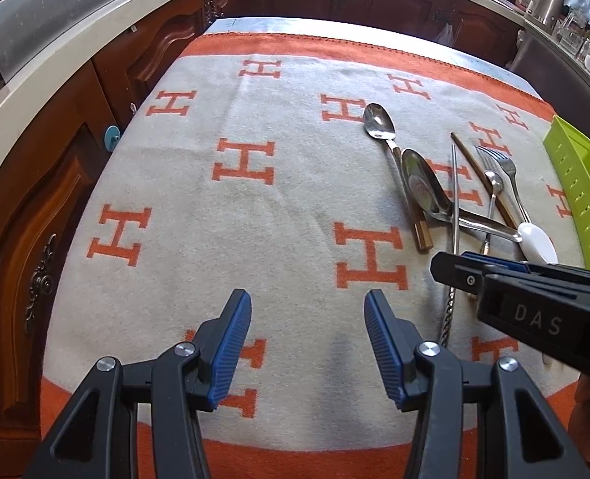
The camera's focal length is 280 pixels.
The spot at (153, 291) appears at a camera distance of 153 mm.
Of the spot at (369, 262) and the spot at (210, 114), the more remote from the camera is the spot at (210, 114).
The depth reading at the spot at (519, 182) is 214 mm.
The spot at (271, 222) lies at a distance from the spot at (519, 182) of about 250 mm.
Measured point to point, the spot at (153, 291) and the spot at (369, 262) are 134 mm apart.
